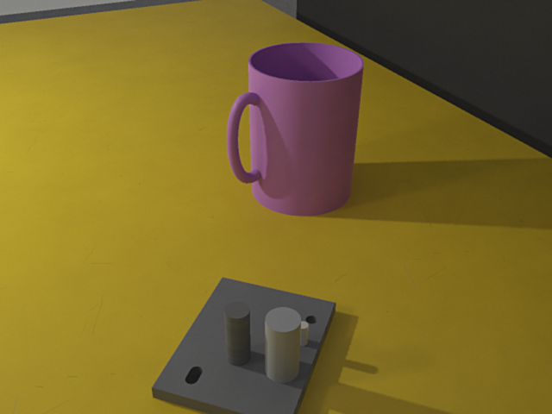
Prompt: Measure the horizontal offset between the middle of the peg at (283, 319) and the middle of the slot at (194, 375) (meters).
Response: 0.06

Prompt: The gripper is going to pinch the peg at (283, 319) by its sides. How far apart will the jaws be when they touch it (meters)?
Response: 0.02

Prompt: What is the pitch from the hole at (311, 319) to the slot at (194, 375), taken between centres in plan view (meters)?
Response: 0.09

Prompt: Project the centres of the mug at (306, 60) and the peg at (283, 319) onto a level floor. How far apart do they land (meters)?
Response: 0.24

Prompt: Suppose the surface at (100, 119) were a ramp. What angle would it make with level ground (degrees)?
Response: 0

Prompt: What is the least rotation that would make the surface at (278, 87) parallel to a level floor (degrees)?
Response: 90

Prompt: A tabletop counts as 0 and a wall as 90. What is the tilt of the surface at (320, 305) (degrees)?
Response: 0

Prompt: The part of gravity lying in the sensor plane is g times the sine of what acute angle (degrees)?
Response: 57

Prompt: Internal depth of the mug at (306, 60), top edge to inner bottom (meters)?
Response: 0.12

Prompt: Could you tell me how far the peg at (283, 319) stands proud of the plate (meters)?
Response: 0.04

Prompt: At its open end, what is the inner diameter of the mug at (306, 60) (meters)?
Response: 0.09

